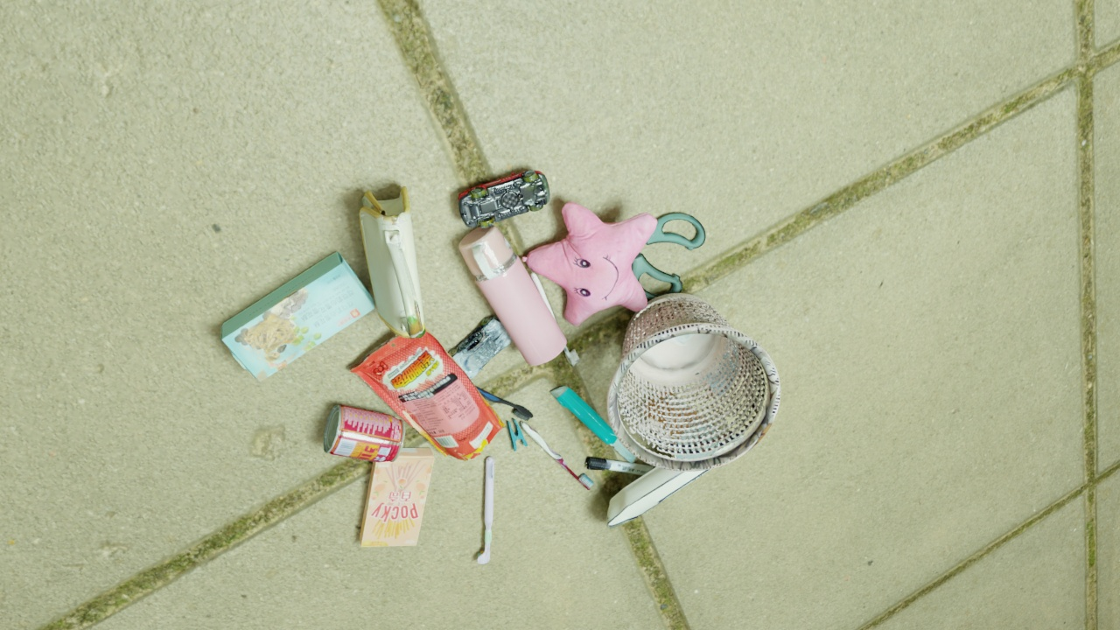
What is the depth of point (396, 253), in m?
0.916
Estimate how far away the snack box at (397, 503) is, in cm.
116.4
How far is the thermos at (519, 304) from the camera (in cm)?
106.4
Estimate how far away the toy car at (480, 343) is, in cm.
111.3
